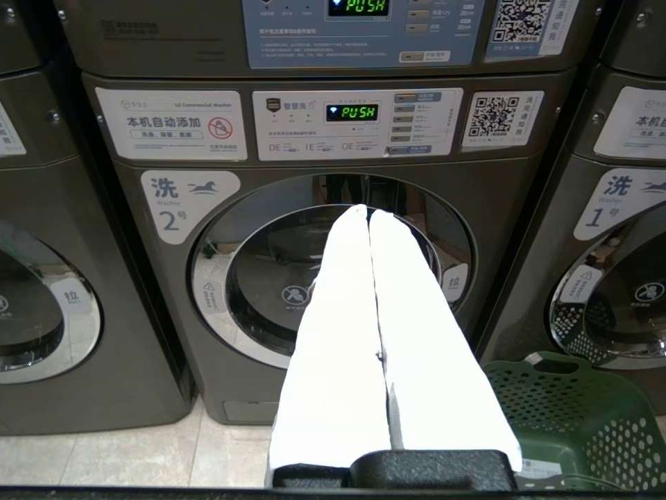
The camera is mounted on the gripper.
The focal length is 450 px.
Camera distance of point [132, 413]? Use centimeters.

roughly 119 cm

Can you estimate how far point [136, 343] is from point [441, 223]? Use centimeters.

roughly 69 cm

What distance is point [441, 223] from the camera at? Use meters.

roughly 0.79 m

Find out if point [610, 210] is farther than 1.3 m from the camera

no

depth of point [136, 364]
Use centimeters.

roughly 105 cm

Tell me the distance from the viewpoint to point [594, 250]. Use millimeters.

roughly 820 mm

